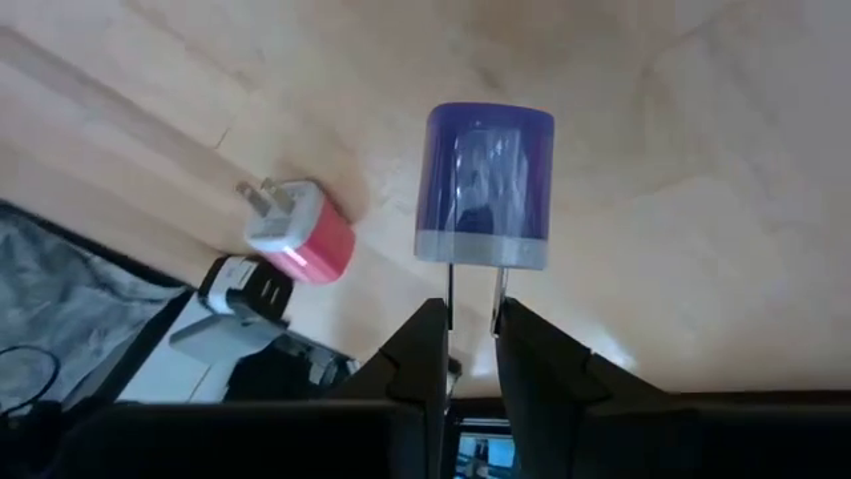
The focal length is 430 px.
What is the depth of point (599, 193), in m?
0.155
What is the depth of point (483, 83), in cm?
12.7
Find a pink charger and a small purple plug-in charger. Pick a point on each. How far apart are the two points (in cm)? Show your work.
Pink charger: at (299, 234), depth ≈ 16.9 cm
Small purple plug-in charger: at (486, 181), depth ≈ 10.4 cm
Offset across the image ≈ 6.5 cm
Depth offset = 16.9 - 10.4 = 6.5 cm
Straight-line distance = sqrt(offset across the image^2 + depth offset^2) = sqrt(6.5^2 + 6.5^2) = 9.2 cm
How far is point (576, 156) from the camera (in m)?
0.142
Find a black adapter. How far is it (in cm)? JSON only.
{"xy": [246, 286], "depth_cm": 24.2}
